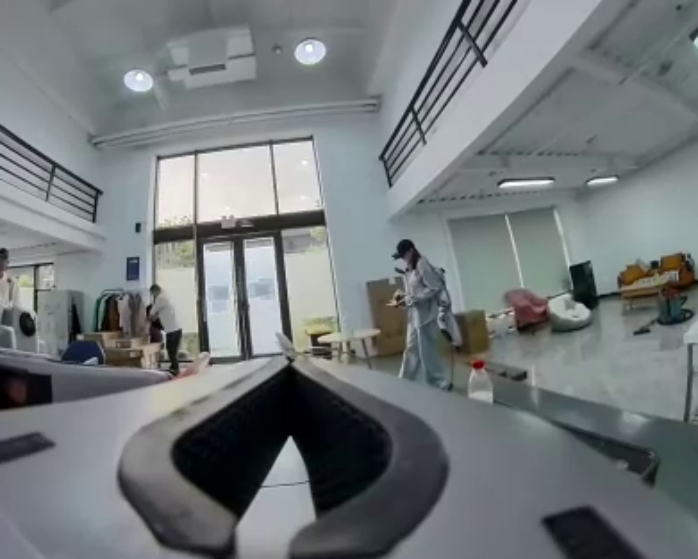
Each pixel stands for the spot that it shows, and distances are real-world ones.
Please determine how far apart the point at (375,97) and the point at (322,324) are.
418.0 centimeters

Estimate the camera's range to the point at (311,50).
298.2 centimeters

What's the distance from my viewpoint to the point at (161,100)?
330.9 centimeters

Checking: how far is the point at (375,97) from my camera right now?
428.8 centimeters

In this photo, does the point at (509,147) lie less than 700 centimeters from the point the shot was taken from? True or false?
True

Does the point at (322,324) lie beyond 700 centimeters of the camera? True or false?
False

